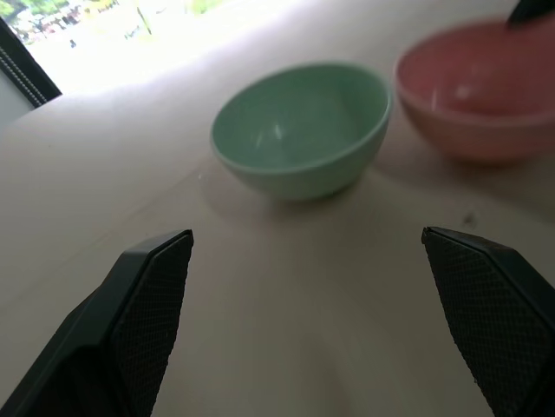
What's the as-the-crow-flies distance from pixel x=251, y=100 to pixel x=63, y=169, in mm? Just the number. 269
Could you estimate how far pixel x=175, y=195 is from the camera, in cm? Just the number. 31.0
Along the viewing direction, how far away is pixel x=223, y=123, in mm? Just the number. 264
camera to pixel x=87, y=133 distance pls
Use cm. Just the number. 46.0
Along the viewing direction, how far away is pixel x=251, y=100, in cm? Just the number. 28.4
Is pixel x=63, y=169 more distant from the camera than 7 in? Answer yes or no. yes
